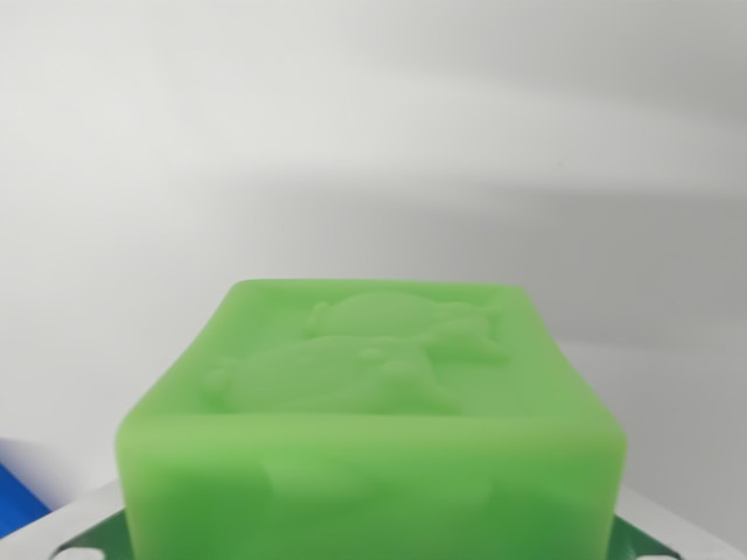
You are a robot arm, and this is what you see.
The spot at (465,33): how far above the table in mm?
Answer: 0 millimetres
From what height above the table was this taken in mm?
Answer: 217 millimetres
